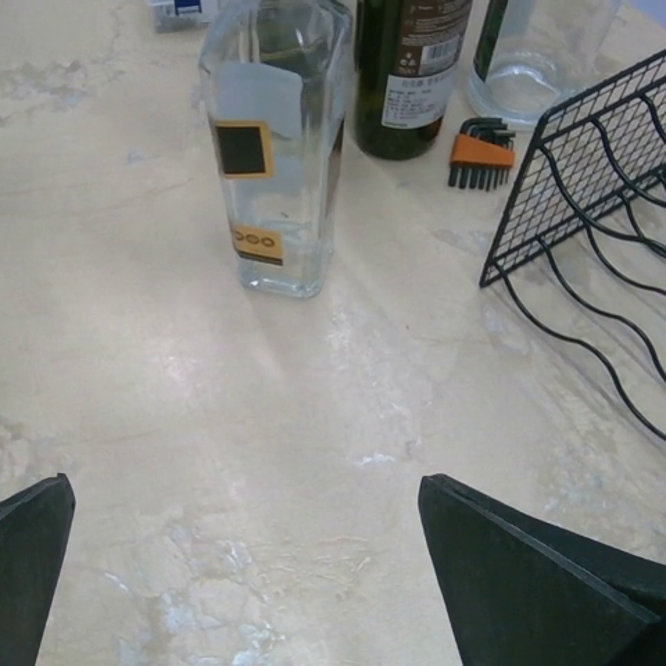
Q1. Would you mind estimating how wide the white label at <414, 103> is? No need to be exact.
A1. 5 cm

Q2. For this image, determine the depth of the white label at <414, 103>. No need to be exact.
A2. 45 cm

Q3. How far from the camera would you say the bottle at <410, 33> is? No need to be exact.
A3. 41 cm

